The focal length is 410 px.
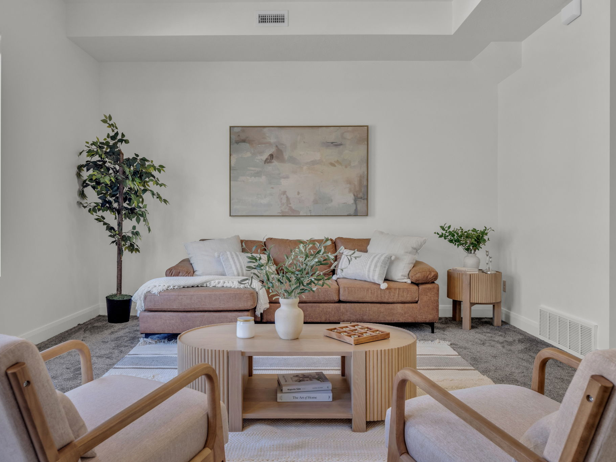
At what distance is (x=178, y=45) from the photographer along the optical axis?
4313 millimetres

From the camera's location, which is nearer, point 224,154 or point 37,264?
point 37,264

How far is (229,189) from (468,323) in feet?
9.63

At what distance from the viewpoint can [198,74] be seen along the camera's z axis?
4.77m

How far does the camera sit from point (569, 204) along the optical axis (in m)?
3.51

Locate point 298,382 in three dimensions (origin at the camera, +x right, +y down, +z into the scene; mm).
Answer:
(-54, 815, 2220)

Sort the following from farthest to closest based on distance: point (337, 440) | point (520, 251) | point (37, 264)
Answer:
point (520, 251) > point (37, 264) > point (337, 440)

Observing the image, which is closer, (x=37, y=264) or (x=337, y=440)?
(x=337, y=440)

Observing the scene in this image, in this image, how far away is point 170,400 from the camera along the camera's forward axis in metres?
1.39

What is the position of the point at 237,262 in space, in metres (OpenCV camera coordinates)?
(-0.69, 0.31, 4.02)

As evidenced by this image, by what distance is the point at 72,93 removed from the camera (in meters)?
4.17

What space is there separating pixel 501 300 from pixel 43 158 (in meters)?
4.67

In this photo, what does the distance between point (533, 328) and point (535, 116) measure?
2035 millimetres

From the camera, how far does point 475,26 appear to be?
398cm

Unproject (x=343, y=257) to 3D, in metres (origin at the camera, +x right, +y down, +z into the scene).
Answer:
(0.36, 0.27, 4.15)

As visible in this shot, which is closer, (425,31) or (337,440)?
(337,440)

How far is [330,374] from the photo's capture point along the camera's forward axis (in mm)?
2604

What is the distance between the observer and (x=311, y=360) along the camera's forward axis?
321 centimetres

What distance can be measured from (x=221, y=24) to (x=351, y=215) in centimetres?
245

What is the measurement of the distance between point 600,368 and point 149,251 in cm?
459

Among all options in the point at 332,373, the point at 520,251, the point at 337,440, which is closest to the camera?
the point at 337,440

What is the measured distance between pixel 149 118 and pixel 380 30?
2.74 meters

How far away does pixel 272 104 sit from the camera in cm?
480
